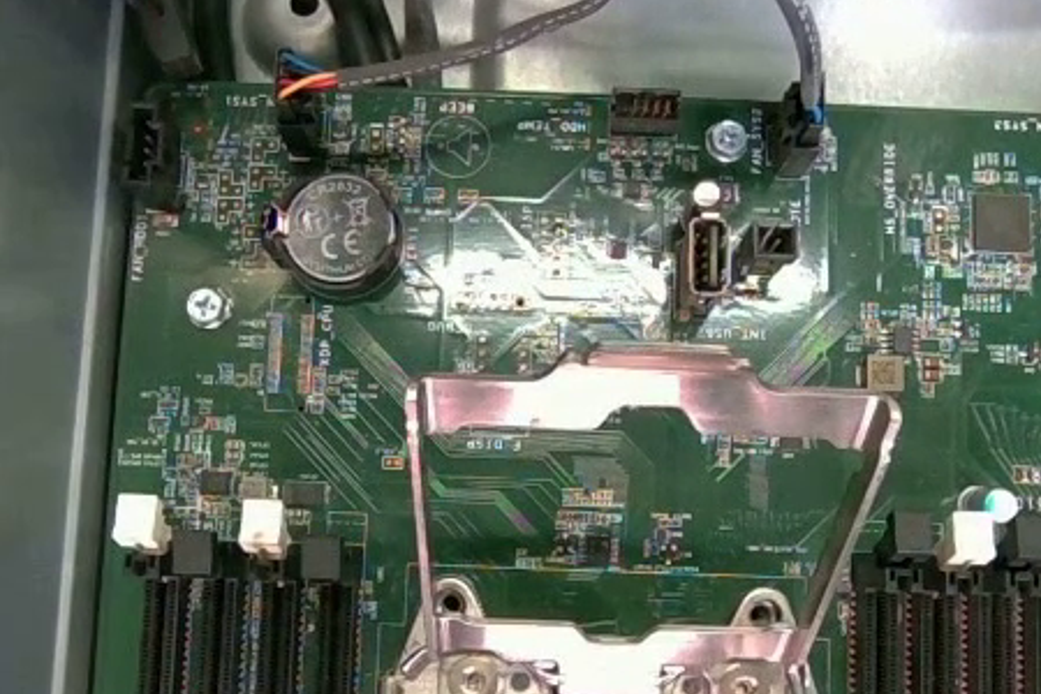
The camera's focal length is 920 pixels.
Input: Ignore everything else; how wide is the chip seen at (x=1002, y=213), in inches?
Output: 0.4 in
